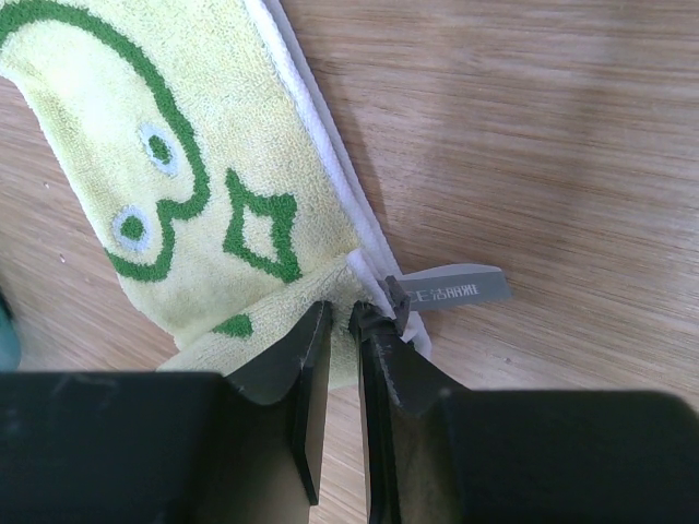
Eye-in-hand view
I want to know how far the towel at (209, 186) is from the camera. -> Its depth is about 15.6 cm.
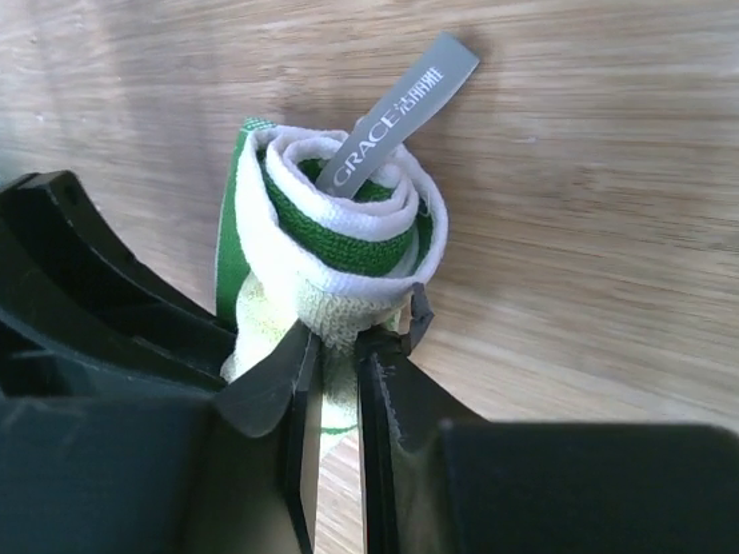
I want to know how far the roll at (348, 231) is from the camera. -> Its depth is about 12.8 cm.
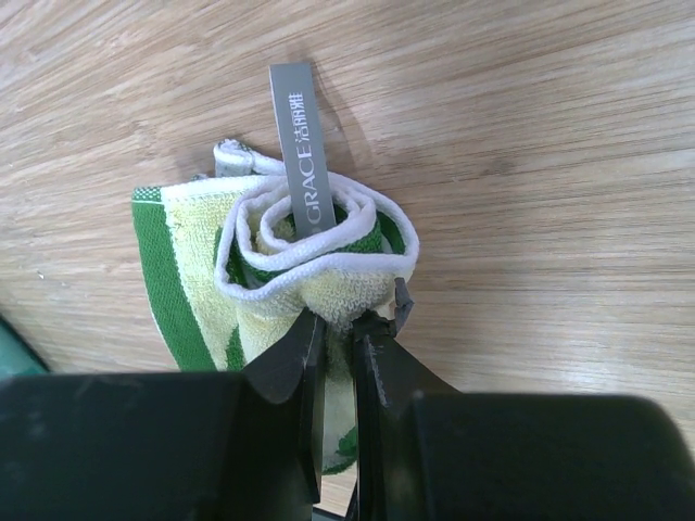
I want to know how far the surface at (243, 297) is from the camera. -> Its depth is about 12.6 cm.
